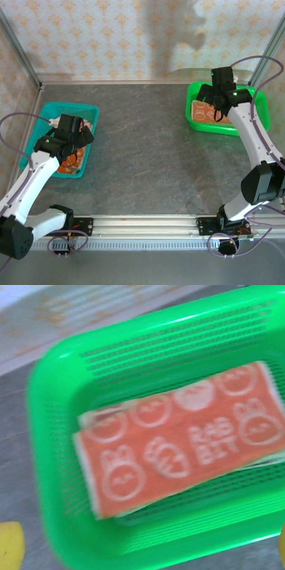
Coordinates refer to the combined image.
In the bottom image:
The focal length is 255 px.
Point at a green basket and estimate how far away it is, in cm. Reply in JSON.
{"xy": [51, 480], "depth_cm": 25.6}
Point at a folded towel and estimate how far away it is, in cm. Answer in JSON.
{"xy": [191, 444], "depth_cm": 30.6}
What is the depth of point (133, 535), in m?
0.307
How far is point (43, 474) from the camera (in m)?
0.256
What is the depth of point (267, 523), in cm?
22.5
